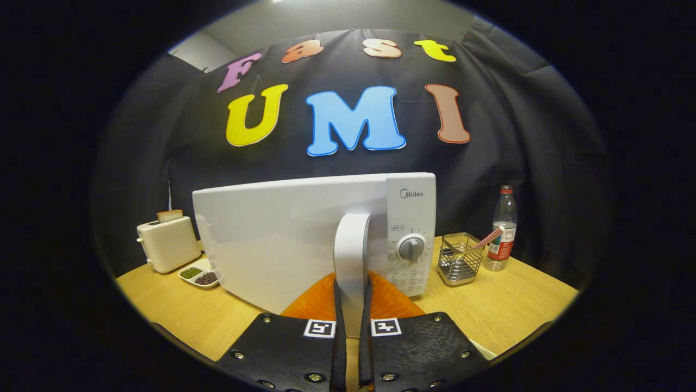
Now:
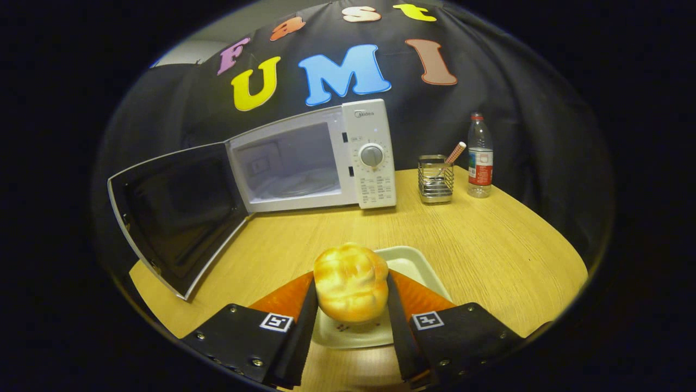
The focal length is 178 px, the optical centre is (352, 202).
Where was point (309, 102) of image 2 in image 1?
[311, 151]
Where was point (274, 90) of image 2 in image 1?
[274, 127]
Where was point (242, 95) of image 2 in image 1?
[236, 124]
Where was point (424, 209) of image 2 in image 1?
[449, 291]
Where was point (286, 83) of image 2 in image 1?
[289, 121]
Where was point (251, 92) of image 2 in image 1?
[247, 124]
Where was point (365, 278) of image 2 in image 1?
out of view
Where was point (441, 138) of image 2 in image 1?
[451, 205]
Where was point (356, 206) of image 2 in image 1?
hidden
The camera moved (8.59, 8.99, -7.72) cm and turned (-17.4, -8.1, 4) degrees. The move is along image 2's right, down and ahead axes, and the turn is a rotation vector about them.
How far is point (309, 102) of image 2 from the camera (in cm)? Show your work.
In image 1: (311, 151)
Lens distortion: too large to triangulate
Estimated depth ≈ 58.0 cm
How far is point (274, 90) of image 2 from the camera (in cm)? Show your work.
In image 1: (274, 127)
Lens distortion: too large to triangulate
Estimated depth ≈ 56.4 cm
